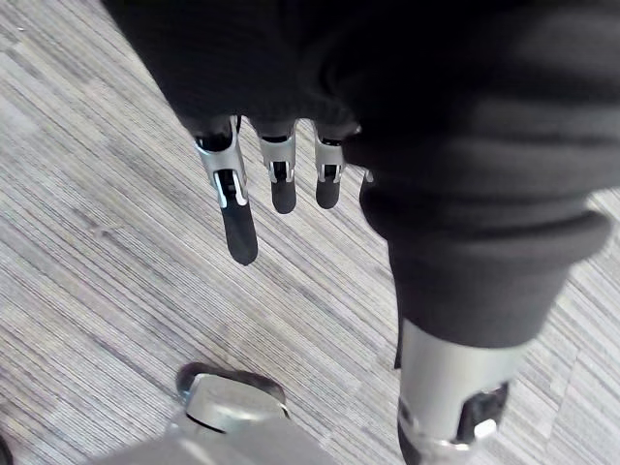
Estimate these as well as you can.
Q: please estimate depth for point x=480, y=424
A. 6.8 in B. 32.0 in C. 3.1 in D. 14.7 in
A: C
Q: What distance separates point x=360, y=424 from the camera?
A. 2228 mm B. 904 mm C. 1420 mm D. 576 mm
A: D
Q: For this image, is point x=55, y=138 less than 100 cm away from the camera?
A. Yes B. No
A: A
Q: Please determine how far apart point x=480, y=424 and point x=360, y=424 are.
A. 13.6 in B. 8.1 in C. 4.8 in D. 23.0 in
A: D
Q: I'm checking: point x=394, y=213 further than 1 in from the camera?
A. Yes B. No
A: A
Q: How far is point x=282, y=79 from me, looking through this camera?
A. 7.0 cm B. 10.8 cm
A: A
